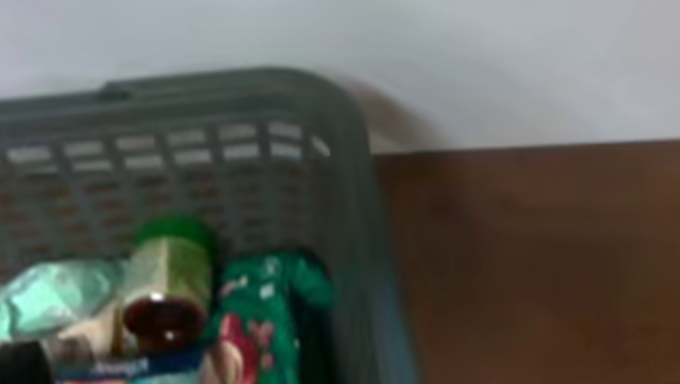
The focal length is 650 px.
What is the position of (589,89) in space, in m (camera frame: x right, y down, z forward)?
(0.285, -0.118, 0.705)

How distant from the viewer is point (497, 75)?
2.250ft

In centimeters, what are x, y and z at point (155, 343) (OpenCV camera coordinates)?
(-14.1, 11.8, 54.1)

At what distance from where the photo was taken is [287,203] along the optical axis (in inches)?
22.52

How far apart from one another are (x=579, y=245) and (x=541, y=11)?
0.27m

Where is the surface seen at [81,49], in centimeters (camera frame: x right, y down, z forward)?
(-24.1, -13.7, 65.0)

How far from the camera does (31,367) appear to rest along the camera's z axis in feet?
0.32

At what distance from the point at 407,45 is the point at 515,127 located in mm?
192

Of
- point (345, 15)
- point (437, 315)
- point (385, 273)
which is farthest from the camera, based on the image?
point (437, 315)

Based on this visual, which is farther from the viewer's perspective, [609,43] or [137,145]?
[609,43]

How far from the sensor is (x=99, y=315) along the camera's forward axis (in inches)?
22.11

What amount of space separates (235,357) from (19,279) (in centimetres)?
19.5

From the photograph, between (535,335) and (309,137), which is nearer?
(309,137)

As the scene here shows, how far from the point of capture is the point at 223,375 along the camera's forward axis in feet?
1.72

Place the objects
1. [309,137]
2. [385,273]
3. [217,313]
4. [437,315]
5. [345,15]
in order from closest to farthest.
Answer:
[385,273] < [309,137] < [217,313] < [345,15] < [437,315]

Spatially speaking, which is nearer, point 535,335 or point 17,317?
point 17,317

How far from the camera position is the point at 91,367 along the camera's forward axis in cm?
51.6

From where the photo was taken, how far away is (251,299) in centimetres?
54.4

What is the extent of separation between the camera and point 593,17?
61.9cm

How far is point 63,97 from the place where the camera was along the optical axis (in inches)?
19.00

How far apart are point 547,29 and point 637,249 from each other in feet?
0.89

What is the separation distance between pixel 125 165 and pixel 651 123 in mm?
597

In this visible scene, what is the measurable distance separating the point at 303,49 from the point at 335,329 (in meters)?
0.28
